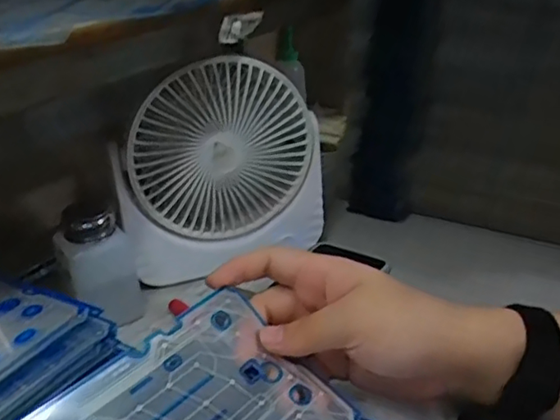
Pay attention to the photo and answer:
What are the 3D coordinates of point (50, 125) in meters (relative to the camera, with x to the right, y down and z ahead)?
(-0.256, -0.094, 0.660)

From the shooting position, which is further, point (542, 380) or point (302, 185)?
point (302, 185)

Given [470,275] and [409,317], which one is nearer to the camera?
[409,317]

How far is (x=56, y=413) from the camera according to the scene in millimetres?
280

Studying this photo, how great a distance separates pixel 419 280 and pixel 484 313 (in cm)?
23.8

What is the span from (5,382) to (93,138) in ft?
1.470

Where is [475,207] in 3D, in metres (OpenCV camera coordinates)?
(0.202, -0.002, 0.608)

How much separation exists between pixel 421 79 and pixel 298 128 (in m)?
0.132

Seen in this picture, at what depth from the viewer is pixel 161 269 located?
1.746ft

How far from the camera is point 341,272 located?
1.110 feet

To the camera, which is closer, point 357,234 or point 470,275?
point 470,275

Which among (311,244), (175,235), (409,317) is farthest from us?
(311,244)

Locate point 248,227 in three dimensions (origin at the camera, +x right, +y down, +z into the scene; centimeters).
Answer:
(-3.0, 1.7, 55.7)

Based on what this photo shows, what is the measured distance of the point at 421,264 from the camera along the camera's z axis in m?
0.562

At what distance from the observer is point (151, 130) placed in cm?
48.4

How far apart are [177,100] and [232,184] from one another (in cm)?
9.5

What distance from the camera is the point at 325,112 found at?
3.324 ft

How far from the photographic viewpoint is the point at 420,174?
61.8cm

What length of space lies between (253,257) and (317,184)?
0.743 ft

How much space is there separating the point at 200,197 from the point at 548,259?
34.1cm

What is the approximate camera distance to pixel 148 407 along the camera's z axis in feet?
0.972

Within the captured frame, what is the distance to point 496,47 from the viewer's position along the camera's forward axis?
49.2cm

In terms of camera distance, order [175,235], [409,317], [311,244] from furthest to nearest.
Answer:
[311,244]
[175,235]
[409,317]
